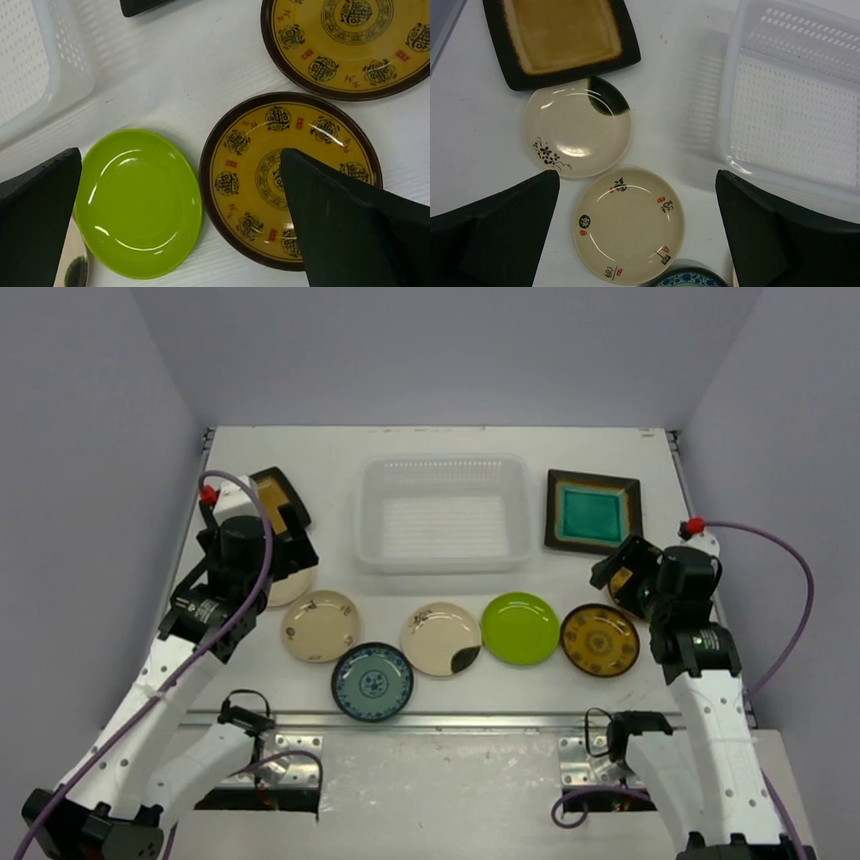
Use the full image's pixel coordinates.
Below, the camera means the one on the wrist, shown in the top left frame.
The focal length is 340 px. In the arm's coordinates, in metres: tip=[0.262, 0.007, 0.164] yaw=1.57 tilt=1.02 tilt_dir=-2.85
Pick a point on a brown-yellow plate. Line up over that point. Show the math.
Brown-yellow plate: at (251, 178)
Spot straight below the gripper: (260, 151)
Offset right in the image ≈ -0.010 m
Offset up in the image ≈ -0.024 m
Image right, in the arm's axes = (cos(yaw), sin(yaw)) = (cos(1.57), sin(1.57)) = (0.001, 1.000)
Image up, in the arm's axes = (-sin(yaw), cos(yaw)) = (-1.000, 0.001)
Move = offset right · image right + offset up · image up = -0.010 · (0.001, 1.000) + (-0.024) · (-1.000, 0.001) = (0.024, -0.010) m
Target = tip + move = (0.262, 0.007) + (0.024, -0.010) = (0.286, -0.003) m
Distance to move = √(0.024² + (-0.010)²) = 0.026 m
Lined up already (within 0.02 m)? 0.026 ≥ 0.02, so no
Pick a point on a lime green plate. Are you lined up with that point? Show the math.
Lime green plate: at (137, 203)
Spot straight below the gripper: (260, 151)
Offset right in the image ≈ -0.129 m
Offset up in the image ≈ -0.053 m
Image right, in the arm's axes = (cos(yaw), sin(yaw)) = (cos(1.57), sin(1.57)) = (0.001, 1.000)
Image up, in the arm's axes = (-sin(yaw), cos(yaw)) = (-1.000, 0.001)
Move = offset right · image right + offset up · image up = -0.129 · (0.001, 1.000) + (-0.053) · (-1.000, 0.001) = (0.053, -0.129) m
Target = tip + move = (0.262, 0.007) + (0.053, -0.129) = (0.315, -0.122) m
Distance to move = √(0.053² + (-0.129)²) = 0.139 m
Lined up (within 0.02 m)? 0.139 ≥ 0.02, so no
